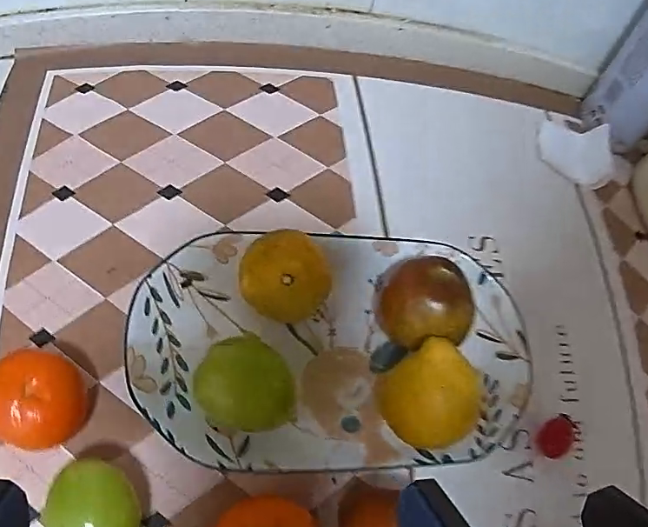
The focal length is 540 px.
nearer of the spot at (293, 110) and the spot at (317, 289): spot at (317, 289)
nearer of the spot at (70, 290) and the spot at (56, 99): spot at (70, 290)
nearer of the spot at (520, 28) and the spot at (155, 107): spot at (155, 107)
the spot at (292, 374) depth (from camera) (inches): 13
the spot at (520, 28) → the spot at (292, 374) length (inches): 17
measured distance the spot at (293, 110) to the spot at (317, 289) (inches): 8
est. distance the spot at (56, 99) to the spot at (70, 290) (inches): 8
